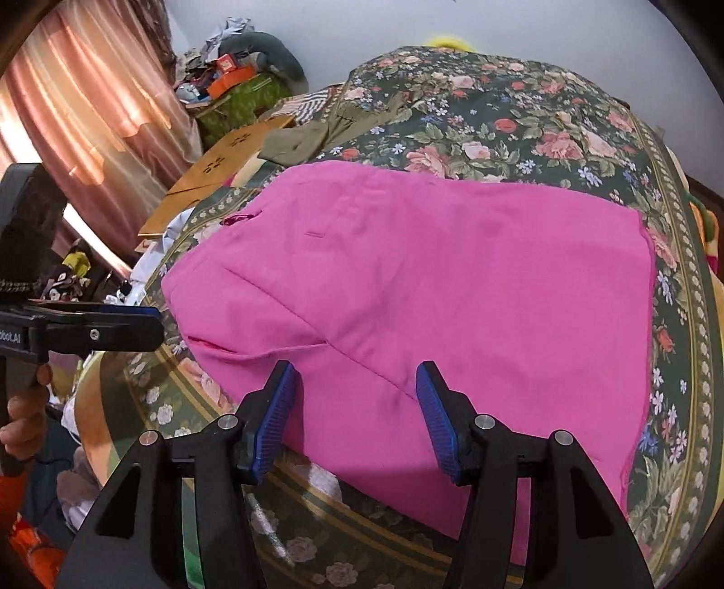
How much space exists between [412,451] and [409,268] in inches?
3.80

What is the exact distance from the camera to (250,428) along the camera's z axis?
0.074 m

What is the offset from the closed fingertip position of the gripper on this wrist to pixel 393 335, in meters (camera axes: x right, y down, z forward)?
(0.018, -0.020, 0.003)

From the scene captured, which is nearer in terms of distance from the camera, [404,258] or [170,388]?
[170,388]

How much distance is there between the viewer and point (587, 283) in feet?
0.423

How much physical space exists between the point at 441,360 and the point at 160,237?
0.732 m

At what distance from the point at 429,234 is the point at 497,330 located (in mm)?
72

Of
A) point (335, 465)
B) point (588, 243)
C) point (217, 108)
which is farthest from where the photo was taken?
point (217, 108)

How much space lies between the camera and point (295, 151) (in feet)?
1.571

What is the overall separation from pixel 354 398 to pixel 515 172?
262mm

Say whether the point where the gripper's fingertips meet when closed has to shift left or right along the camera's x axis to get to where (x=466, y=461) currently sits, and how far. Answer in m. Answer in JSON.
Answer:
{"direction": "right", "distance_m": 0.030}

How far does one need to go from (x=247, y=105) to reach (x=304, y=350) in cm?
159.6

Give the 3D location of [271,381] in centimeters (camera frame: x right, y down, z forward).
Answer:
(-3.1, 3.1, 10.0)

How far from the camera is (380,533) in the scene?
0.075 m

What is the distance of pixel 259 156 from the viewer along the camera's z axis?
46.6 centimetres

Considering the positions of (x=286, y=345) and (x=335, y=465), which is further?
(x=286, y=345)

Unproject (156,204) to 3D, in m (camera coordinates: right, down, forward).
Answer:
(-1.146, -0.560, 1.253)

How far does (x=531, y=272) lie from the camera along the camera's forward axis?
14.5 cm

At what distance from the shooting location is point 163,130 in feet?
3.749

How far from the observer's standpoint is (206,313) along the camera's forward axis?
136mm

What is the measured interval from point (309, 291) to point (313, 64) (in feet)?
5.791

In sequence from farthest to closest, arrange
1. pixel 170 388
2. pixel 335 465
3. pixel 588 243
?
pixel 588 243 → pixel 170 388 → pixel 335 465

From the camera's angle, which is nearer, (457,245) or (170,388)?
(170,388)

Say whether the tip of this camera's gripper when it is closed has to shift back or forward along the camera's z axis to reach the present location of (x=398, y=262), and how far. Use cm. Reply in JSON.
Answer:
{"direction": "forward", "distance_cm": 2.6}

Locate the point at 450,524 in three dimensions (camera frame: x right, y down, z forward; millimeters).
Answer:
(35, 82, 73)

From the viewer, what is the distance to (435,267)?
15.4 centimetres

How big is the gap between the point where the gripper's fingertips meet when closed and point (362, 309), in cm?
3.3
